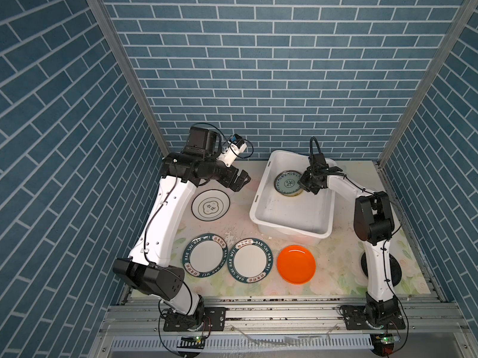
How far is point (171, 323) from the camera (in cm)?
73.8
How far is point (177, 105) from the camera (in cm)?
100.4
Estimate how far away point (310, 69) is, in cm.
88.3
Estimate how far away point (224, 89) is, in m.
0.94
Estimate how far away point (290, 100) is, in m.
0.98
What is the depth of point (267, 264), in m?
0.86
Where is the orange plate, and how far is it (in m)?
(296, 263), 0.870 m
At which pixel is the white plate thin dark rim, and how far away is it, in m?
(211, 204), 1.048 m
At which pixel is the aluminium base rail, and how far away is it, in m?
(253, 324), 0.742 m
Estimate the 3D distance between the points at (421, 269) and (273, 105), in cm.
92.5
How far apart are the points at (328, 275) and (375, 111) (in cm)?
76.4
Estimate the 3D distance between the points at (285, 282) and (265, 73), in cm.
82.8
